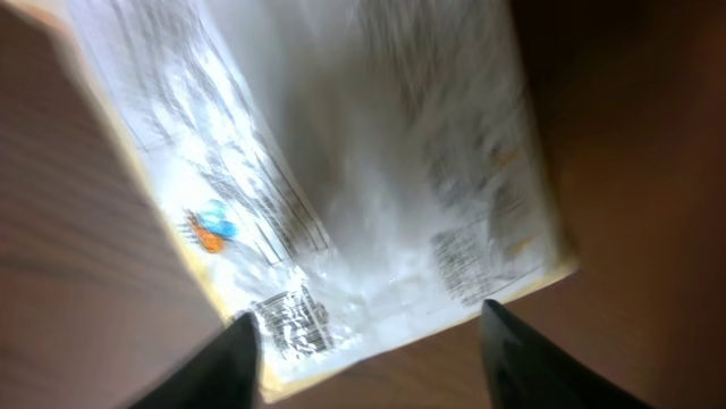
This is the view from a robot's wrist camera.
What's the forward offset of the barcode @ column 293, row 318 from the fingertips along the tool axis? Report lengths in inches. 2.4 in
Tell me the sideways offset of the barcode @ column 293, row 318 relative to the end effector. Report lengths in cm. left 3.1 cm
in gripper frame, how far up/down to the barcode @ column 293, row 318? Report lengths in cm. down 4.9 cm
